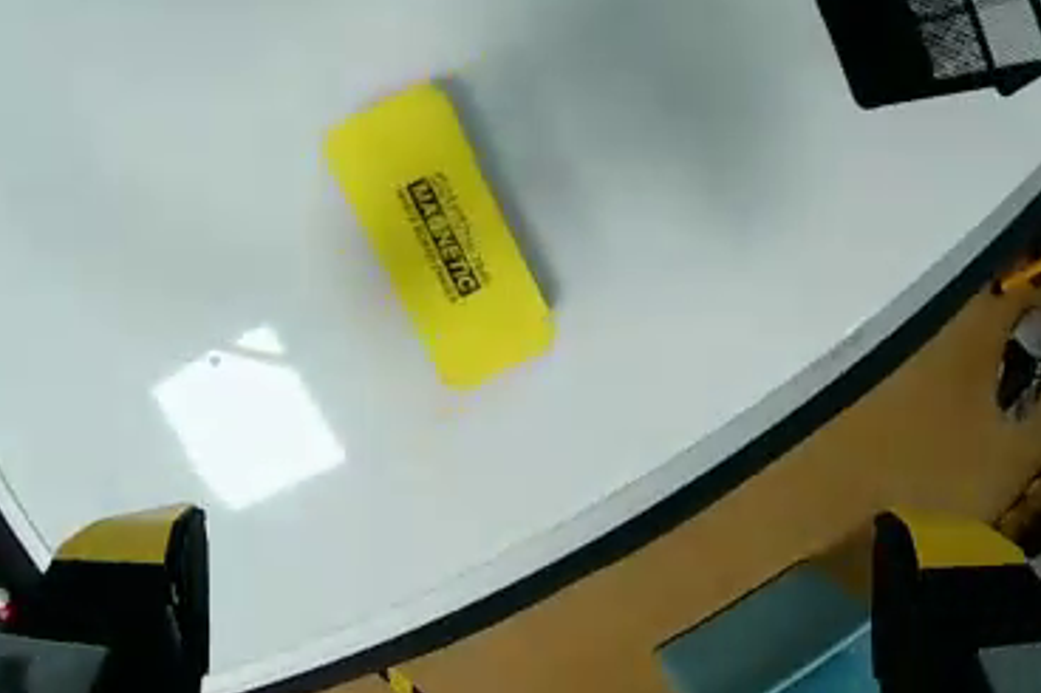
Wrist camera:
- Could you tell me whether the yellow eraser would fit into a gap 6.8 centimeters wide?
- Yes
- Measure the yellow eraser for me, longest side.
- Around 10.8 centimeters
